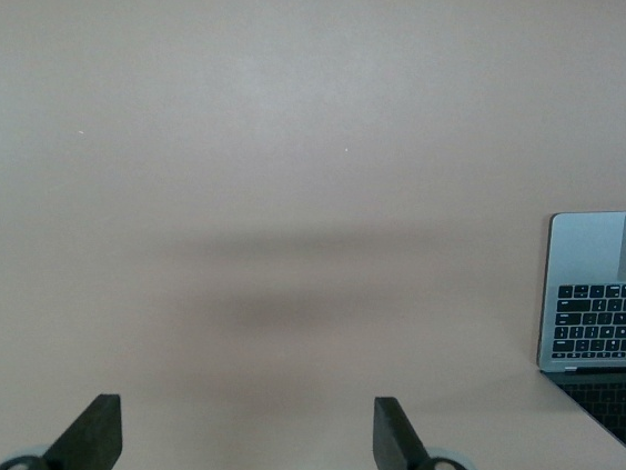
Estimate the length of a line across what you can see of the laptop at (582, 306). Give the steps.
Actual size ≈ 22.8 cm
Opposite edges: (582, 212), (582, 407)
Size in pixels = 407 - 212 = 195 px
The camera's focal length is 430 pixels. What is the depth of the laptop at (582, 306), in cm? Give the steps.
Distance = focal length * actual size / size in pixels = 430 * 22.8 / 195 = 50.3 cm
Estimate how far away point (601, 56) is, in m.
0.48
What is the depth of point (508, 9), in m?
0.48
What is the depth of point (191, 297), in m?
0.57
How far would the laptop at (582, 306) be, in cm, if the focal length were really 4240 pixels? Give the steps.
Distance = focal length * actual size / size in pixels = 4240 * 22.8 / 195 = 495.8 cm
